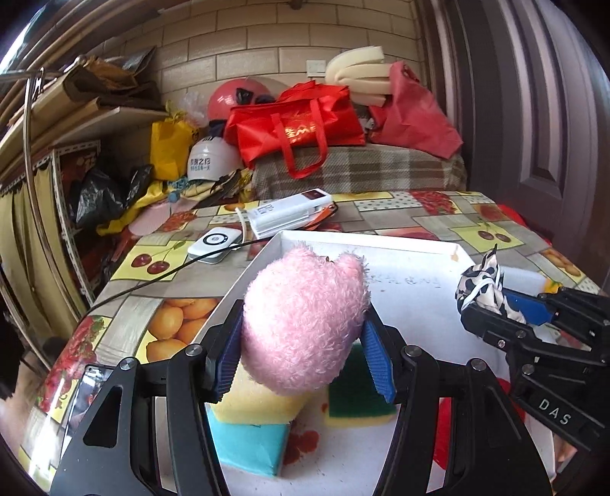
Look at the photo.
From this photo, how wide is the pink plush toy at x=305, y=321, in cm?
Approximately 5.3 centimeters.
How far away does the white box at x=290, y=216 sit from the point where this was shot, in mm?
The depth is 384 millimeters.
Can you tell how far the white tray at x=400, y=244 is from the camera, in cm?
Roughly 27.3 centimeters.
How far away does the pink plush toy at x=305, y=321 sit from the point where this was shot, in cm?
Approximately 9.1 centimeters.
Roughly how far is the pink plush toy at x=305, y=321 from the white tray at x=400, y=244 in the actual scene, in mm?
My estimate is 222 millimeters.
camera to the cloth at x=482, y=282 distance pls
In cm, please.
Looks like 12.1 centimeters.
